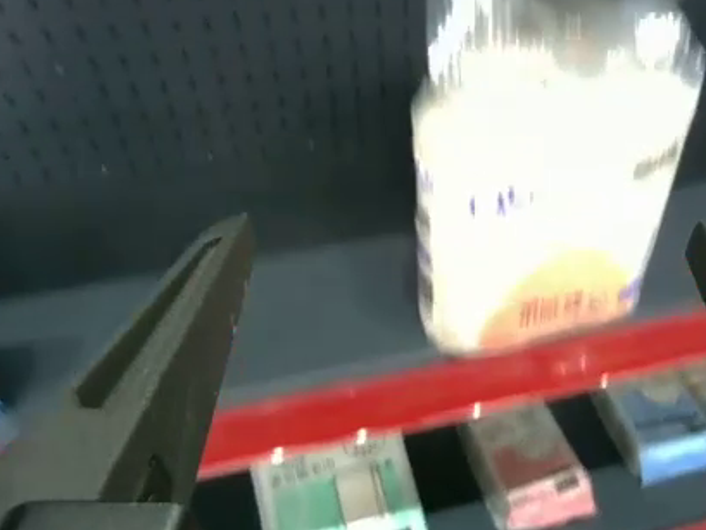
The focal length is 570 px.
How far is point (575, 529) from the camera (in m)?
0.657
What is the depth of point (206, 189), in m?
0.498
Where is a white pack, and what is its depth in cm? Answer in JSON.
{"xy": [558, 99], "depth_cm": 25.4}
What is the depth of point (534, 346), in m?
0.363
